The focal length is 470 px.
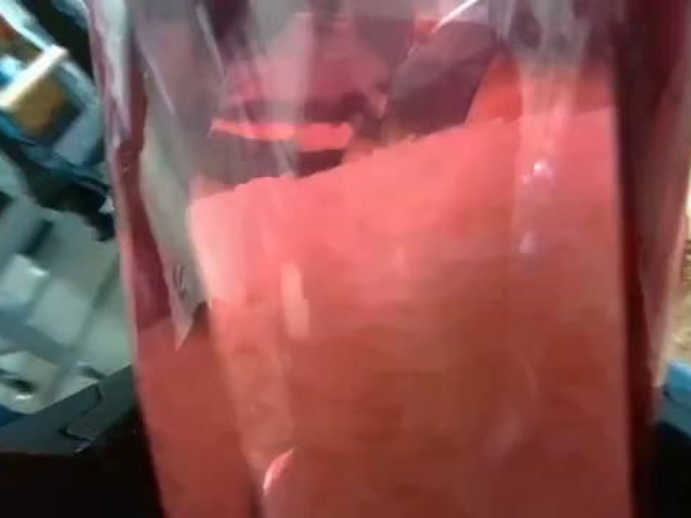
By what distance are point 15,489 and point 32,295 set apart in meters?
2.33

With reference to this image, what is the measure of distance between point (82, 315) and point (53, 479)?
8.462 ft

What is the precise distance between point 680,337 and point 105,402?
33.5cm

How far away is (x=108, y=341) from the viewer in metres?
2.09

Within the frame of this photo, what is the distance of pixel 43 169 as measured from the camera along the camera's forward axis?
69.4 cm

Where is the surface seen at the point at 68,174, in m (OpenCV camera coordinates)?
(-0.444, -0.135, 0.722)

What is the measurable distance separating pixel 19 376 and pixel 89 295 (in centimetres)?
51.1

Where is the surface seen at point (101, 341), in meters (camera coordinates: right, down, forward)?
(-1.144, 0.389, 2.117)

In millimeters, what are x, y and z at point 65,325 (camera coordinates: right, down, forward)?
(-1336, 320, 2144)

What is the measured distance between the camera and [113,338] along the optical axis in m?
2.09

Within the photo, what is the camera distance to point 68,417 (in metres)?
0.06

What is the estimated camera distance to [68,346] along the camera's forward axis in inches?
82.20

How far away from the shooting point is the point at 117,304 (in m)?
2.27

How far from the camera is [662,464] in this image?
0.222 feet

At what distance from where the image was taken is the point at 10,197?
1.93m

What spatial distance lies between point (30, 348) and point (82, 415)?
7.216 ft

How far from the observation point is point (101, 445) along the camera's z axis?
0.06 metres
